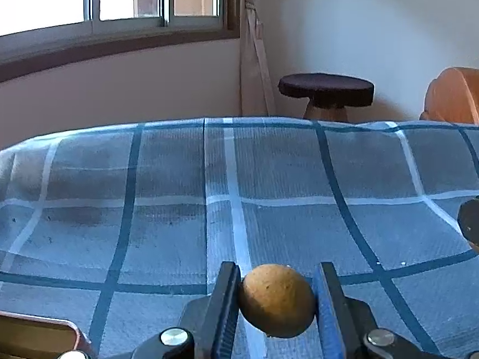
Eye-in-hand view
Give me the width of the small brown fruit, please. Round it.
3 cm
